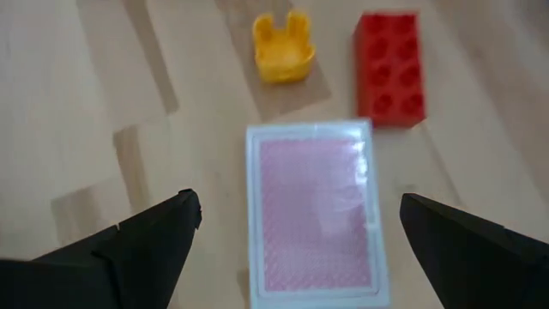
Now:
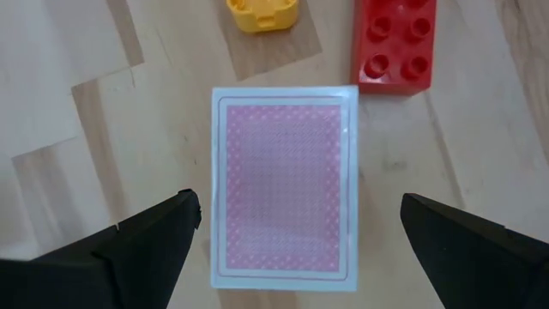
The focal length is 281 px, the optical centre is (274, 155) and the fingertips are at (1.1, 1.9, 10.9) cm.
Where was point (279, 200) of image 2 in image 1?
[310, 222]
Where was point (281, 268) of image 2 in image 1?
[317, 286]
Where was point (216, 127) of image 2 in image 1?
[251, 159]
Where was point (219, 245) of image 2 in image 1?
[257, 269]
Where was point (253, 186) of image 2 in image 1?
[286, 210]
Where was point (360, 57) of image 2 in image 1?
[368, 98]
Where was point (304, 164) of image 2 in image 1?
[330, 188]
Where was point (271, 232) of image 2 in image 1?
[305, 252]
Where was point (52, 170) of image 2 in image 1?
[89, 210]
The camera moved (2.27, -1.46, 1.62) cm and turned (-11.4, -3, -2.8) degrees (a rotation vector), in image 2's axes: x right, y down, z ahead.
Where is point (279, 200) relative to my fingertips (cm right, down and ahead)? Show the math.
Match in image 1: (310, 222)
Lens distortion: small
Without the rotation = (310, 222) rotated by (11.4, 3, 2.8) degrees = (322, 167)
Shift in x = 322 - 279 = 43 px
Pixels from centre = 322 - 274 = 48 px
Depth = (focal length * move right - pixels from centre * move ahead) / shift = (281 * 2.27 - 48 * 1.62) / 43 = (637.87 - 77.76) / 43 = 560.11 / 43 = 13.0 cm
Right of the camera = (x - centre x) * depth / focal length = (279 - 274) * 13.0 / 281 = 0.2 cm
Down from the camera = (y - centre y) * depth / focal length = (200 - 155) * 13.0 / 281 = 2.1 cm
From the fingertips = (right, down, depth) - fingertips = (0.2, 2.1, 13.0) - (1.1, 1.9, 10.9) = (-0.9, 0.2, 2.1) cm
Between the fingers? no
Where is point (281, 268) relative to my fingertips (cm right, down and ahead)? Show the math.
Match in image 1: (317, 286)
Lens distortion: small
Without the rotation = (317, 286) rotated by (11.4, 3, 2.8) degrees = (324, 226)
Shift in x = 324 - 281 = 43 px
Pixels from centre = 324 - 274 = 50 px
Depth = (focal length * move right - pixels from centre * move ahead) / shift = (281 * 2.27 - 50 * 1.62) / 43 = (637.87 - 81) / 43 = 556.87 / 43 = 13.0 cm
Right of the camera = (x - centre x) * depth / focal length = (281 - 274) * 13.0 / 281 = 0.3 cm
Down from the camera = (y - centre y) * depth / focal length = (268 - 155) * 13.0 / 281 = 5.2 cm
From the fingertips = (right, down, depth) - fingertips = (0.3, 5.2, 13.0) - (1.1, 1.9, 10.9) = (-0.8, 3.3, 2.1) cm
Between the fingers? no
